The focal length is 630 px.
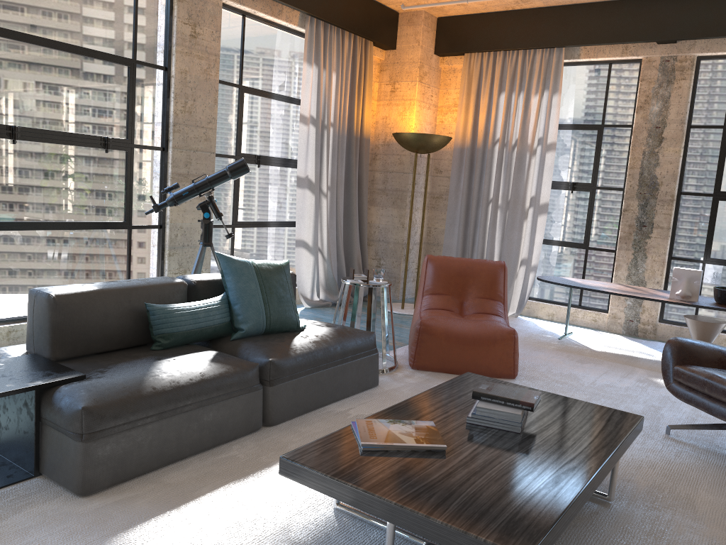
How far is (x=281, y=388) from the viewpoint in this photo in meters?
3.26

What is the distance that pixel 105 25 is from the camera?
451 cm

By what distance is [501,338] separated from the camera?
4.38 meters

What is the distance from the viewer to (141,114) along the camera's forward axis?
4.85m

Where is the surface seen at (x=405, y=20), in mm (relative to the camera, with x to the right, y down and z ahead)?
(466, -2787, 6952)

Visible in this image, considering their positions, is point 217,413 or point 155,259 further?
point 155,259

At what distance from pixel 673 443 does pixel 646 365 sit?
1.73 meters

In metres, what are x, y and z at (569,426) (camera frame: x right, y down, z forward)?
(0.88, 0.66, 2.69)

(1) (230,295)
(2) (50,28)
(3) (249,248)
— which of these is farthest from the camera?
(3) (249,248)

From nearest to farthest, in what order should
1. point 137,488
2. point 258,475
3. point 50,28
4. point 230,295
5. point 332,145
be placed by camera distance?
point 137,488 → point 258,475 → point 230,295 → point 50,28 → point 332,145

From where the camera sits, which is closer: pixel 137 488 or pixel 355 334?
pixel 137 488

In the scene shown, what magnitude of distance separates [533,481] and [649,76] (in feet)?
16.9

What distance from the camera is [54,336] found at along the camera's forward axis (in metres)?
2.85

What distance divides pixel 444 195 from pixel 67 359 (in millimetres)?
5198

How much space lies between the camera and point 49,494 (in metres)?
2.42

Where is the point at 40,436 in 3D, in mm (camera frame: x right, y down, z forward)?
(-1302, 663, 2540)

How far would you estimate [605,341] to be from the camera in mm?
5876

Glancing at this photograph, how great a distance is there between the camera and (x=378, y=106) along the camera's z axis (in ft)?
23.7

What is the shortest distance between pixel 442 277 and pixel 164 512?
121 inches

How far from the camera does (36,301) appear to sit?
2853 mm

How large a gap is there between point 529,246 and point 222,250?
3.19 meters

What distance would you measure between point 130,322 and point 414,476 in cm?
173

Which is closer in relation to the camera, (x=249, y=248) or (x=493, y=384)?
(x=493, y=384)
